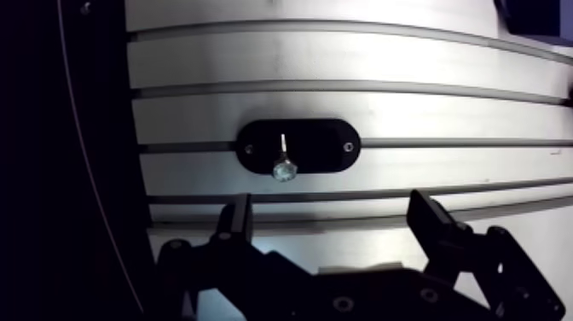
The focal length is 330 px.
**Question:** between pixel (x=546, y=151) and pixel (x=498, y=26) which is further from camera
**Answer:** Pixel (x=546, y=151)

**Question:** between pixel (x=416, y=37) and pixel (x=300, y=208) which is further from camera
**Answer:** Pixel (x=300, y=208)

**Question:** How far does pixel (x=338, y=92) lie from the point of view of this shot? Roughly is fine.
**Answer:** 26 cm

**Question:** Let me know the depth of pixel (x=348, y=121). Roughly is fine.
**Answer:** 27 cm

